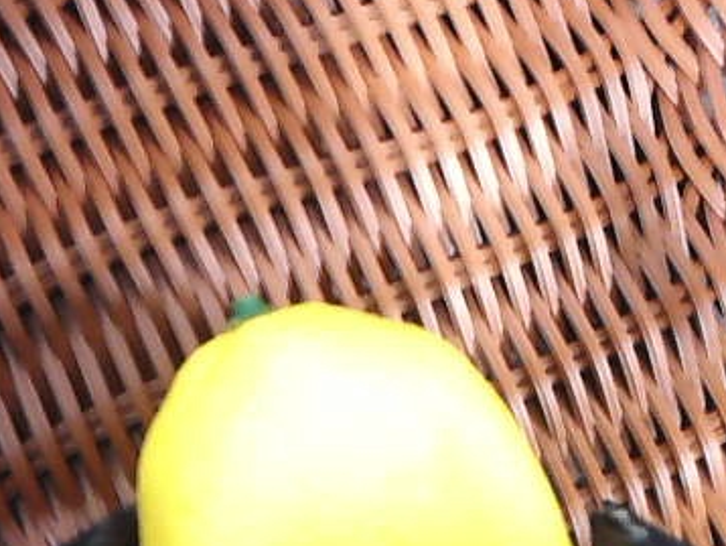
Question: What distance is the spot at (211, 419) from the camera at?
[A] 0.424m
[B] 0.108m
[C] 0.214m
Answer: B

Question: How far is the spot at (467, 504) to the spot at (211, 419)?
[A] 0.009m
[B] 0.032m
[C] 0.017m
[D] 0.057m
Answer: B

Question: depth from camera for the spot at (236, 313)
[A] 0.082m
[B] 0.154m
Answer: B

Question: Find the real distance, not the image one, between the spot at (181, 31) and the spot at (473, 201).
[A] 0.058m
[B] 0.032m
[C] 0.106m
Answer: A

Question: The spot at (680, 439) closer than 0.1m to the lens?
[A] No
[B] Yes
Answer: A

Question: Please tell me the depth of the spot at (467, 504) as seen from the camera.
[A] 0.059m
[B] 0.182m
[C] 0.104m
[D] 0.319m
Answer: C

